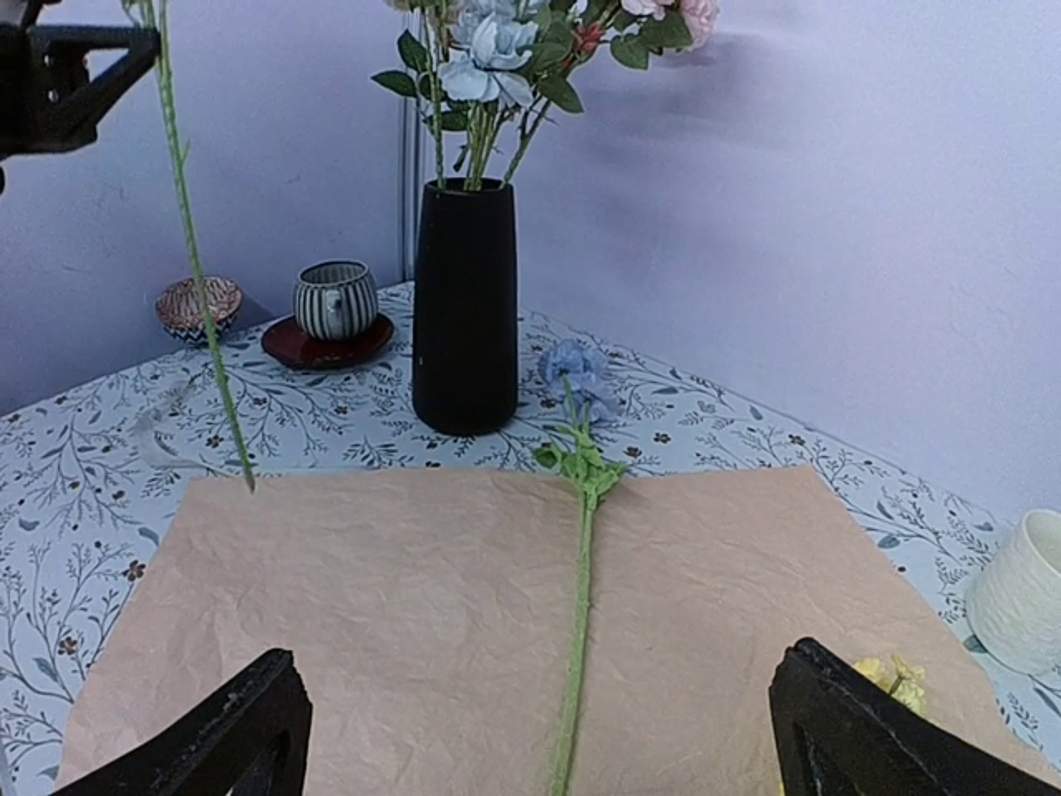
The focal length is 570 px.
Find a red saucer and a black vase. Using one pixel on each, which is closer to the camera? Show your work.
Red saucer: at (285, 340), depth ≈ 60.7 cm
Black vase: at (466, 327), depth ≈ 44.8 cm
Depths: 44.8 < 60.7
Closer to the camera: black vase
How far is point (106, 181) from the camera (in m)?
0.509
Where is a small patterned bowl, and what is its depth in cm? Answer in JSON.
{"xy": [174, 307], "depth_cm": 63.2}
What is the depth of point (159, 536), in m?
0.348
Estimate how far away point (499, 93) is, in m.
0.349
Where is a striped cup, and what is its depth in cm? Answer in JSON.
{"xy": [337, 305], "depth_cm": 56.7}
